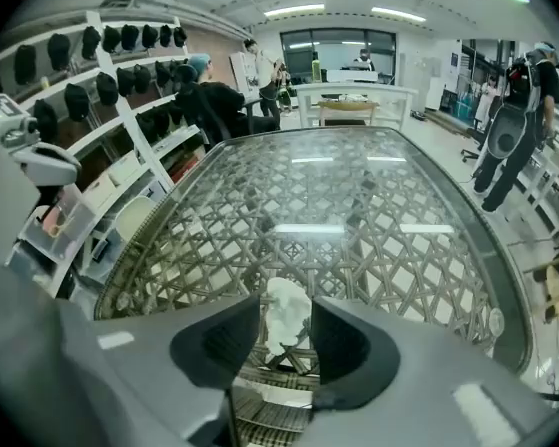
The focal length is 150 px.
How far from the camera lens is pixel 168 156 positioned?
1.551 m

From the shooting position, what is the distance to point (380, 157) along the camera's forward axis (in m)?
0.267

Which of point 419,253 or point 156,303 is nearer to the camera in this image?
point 419,253

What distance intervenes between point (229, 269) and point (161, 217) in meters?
0.231

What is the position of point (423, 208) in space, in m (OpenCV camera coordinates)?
(0.209, -0.022, 0.165)

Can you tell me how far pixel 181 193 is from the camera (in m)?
0.325

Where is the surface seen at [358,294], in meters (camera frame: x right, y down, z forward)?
(0.074, 0.068, 0.124)

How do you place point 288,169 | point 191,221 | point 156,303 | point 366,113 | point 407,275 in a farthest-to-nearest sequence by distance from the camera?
point 366,113 > point 288,169 > point 191,221 > point 156,303 > point 407,275

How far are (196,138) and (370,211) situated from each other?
7.557ft

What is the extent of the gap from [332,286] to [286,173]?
0.223m

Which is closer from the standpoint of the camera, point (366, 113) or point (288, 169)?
point (288, 169)

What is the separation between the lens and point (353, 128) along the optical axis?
38.6 centimetres

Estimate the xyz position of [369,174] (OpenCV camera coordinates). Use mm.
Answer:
(161, -89, 237)

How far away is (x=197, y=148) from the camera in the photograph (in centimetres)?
168.6

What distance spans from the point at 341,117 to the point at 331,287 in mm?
1129

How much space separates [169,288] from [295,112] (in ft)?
14.884

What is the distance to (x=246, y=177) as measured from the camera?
30.8 cm

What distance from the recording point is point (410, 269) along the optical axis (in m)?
0.123

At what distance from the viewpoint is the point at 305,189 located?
24.2 centimetres

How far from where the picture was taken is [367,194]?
206mm

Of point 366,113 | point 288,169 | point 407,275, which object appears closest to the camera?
point 407,275

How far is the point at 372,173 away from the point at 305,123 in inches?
35.06

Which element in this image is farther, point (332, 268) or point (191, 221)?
point (191, 221)
